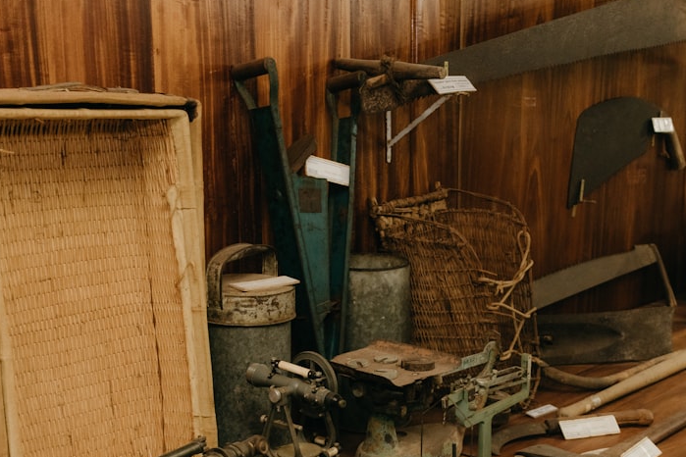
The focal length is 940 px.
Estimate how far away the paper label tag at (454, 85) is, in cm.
256.1
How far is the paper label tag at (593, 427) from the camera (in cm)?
267.8
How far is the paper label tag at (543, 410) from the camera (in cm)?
283.8
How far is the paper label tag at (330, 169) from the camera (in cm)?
254.5
